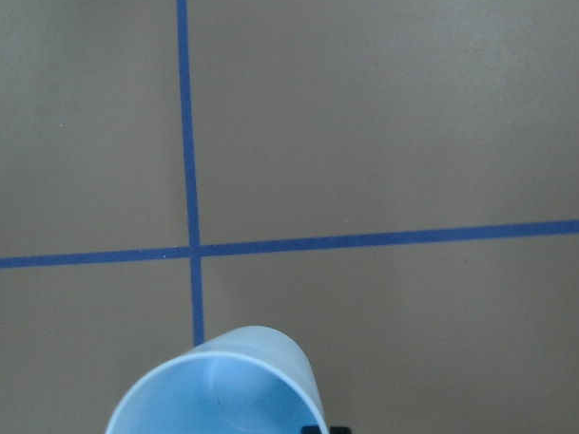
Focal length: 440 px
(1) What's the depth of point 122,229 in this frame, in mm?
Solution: 405
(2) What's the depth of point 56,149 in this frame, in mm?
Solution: 430
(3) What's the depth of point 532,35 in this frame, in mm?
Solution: 329
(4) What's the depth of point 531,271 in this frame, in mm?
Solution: 318
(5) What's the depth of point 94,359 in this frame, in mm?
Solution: 403
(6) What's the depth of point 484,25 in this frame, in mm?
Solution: 338
